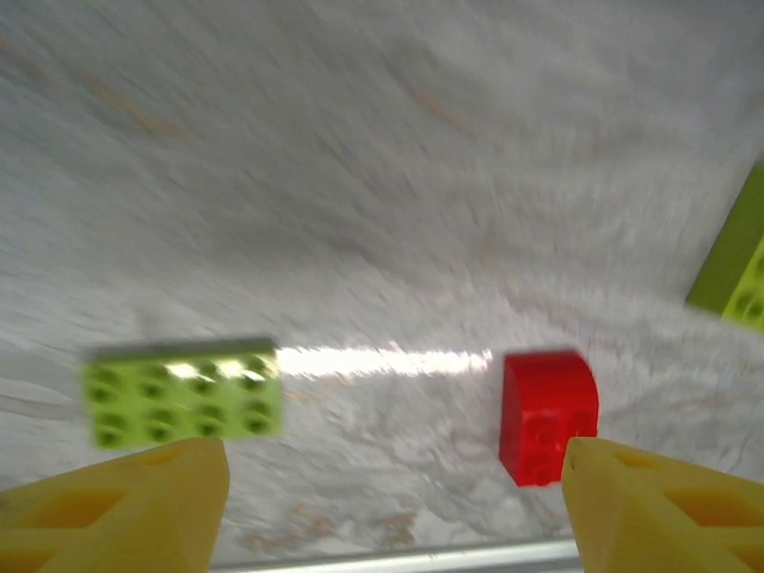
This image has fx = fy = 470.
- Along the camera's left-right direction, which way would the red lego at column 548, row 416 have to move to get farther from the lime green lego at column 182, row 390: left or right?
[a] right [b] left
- a
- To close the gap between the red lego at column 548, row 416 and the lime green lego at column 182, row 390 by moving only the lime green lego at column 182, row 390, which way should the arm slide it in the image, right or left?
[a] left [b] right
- b
